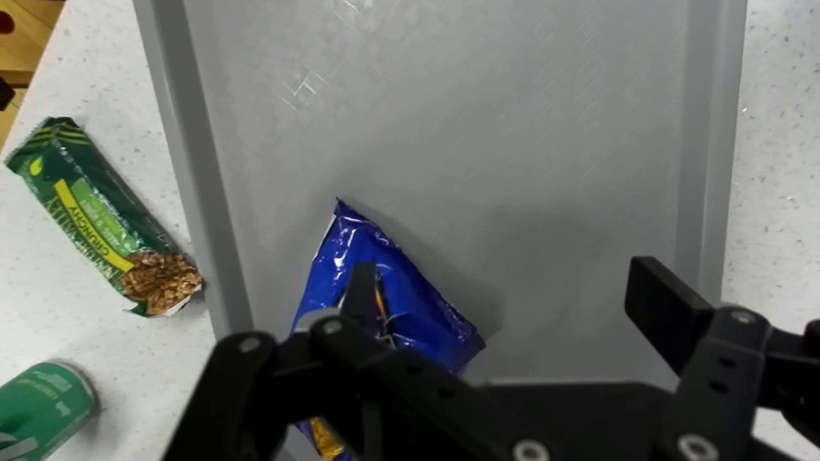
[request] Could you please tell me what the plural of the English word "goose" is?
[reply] Geese
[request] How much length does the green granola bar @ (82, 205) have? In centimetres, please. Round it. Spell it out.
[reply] Fourteen centimetres
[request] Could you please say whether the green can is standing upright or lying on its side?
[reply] The green can appears to be lying on its side.
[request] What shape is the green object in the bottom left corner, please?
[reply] It is shaped like a cylinder.
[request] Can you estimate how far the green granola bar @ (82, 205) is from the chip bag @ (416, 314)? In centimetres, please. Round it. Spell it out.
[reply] Twenty-one centimetres
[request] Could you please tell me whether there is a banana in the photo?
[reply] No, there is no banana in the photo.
